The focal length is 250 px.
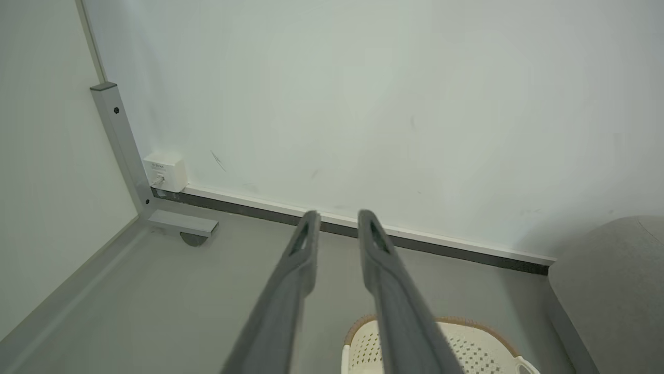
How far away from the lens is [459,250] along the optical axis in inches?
28.60

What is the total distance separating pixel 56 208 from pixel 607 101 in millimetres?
1032

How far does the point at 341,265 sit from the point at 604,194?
2.177ft

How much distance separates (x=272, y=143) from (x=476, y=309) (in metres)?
0.652

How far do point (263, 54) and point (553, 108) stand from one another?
59.4 cm

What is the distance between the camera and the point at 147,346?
1.483ft

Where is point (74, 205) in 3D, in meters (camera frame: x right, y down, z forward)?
(-0.465, 0.016, 0.437)

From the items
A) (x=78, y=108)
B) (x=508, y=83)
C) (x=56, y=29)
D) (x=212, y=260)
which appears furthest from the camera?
(x=212, y=260)

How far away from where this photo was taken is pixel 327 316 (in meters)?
0.554

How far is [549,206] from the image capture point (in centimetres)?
61.4

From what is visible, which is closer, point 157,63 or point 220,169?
point 157,63

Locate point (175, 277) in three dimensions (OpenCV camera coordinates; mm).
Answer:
(-359, 184, 572)

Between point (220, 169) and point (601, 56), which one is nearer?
point (601, 56)

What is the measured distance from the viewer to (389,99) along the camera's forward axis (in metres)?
0.525

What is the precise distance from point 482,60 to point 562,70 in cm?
15.1

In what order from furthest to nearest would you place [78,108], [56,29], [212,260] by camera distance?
[212,260] > [78,108] > [56,29]

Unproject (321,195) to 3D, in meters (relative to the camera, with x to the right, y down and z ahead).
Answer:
(-0.027, -0.005, 0.688)

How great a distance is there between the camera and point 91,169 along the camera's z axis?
17.86 inches

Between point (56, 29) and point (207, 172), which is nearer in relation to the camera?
point (56, 29)

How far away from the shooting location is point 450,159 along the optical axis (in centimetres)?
58.0

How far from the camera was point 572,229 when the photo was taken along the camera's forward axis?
641 mm

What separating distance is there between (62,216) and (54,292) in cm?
14.4

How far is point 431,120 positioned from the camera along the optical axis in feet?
1.762
